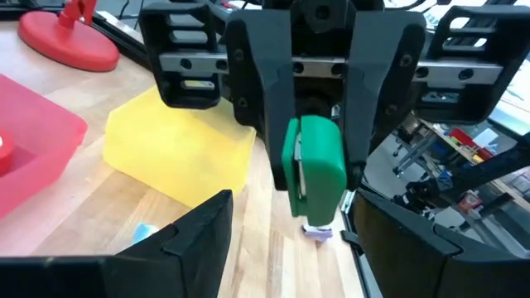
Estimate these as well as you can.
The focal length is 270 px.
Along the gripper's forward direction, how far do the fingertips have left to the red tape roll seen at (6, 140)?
6.0 in
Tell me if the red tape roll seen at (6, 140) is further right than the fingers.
no
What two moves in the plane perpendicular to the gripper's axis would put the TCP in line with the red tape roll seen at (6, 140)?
10.6 in to the left, then 0.9 in down
